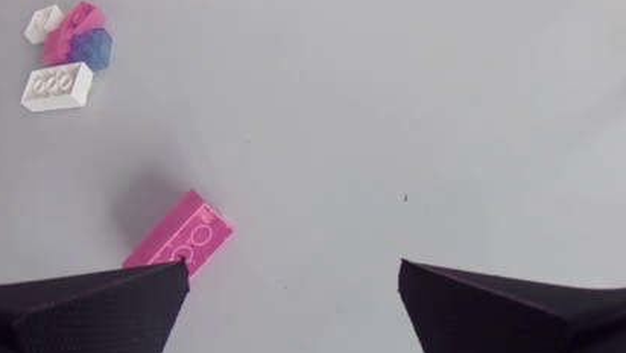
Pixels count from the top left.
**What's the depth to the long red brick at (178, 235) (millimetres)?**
Maybe 172 mm.

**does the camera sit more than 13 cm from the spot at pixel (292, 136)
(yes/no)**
yes

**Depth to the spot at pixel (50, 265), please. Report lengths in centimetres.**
It's about 19.3 cm away.

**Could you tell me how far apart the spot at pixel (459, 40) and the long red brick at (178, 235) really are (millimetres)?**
About 255 mm apart.

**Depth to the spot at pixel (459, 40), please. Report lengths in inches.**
I'd say 10.0 in.

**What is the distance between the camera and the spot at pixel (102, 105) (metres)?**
The camera is 0.229 m from the spot at pixel (102, 105).

